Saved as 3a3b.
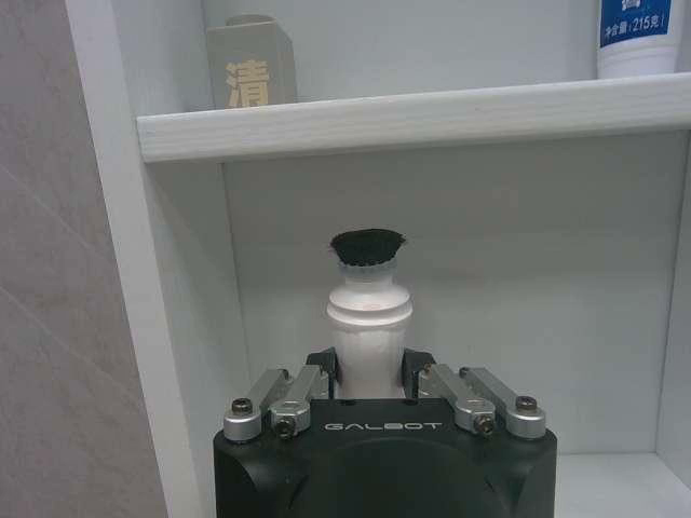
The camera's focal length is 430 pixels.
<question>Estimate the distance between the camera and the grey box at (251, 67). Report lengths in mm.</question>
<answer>Around 171 mm</answer>
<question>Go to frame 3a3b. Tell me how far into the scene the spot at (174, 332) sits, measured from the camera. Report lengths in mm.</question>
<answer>Around 167 mm</answer>
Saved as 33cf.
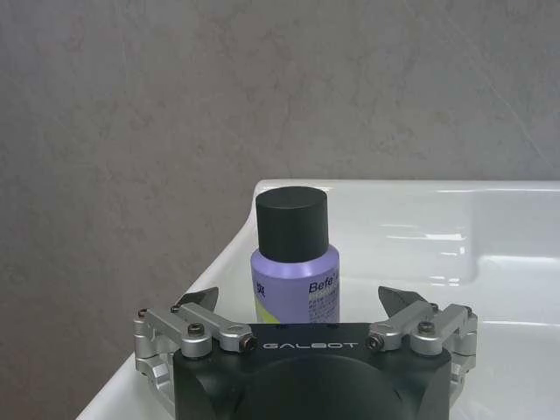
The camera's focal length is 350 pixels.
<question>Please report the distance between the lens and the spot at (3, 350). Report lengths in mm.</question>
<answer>Around 632 mm</answer>
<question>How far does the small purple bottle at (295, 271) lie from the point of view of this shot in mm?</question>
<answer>Around 151 mm</answer>
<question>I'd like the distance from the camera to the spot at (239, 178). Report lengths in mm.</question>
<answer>Around 379 mm</answer>
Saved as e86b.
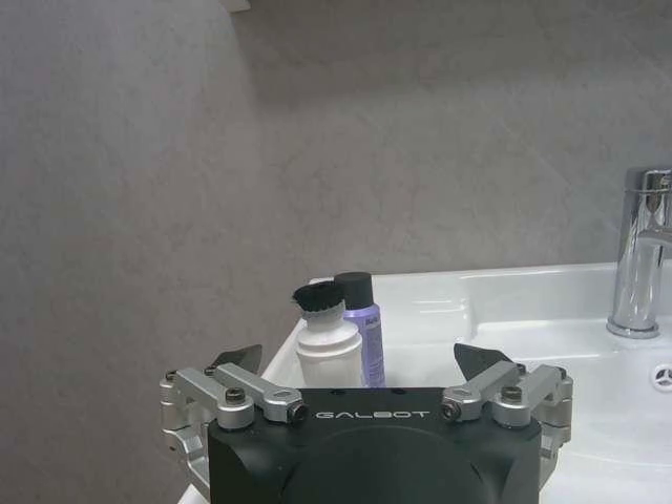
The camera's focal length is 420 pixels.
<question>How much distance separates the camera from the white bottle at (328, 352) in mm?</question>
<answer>Around 285 mm</answer>
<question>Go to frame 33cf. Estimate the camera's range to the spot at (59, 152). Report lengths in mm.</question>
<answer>Around 429 mm</answer>
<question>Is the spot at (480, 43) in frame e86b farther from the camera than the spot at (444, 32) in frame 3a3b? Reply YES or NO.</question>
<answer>YES</answer>
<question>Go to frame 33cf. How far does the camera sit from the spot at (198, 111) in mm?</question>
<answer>Around 362 mm</answer>
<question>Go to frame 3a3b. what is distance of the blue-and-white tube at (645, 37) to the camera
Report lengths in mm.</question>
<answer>Around 174 mm</answer>
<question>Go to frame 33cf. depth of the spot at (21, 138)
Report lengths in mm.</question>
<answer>Around 435 mm</answer>
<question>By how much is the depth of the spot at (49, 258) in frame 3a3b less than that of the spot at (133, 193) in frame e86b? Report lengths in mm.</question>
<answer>317 mm</answer>
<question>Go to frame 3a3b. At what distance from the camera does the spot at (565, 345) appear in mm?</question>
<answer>Around 240 mm</answer>
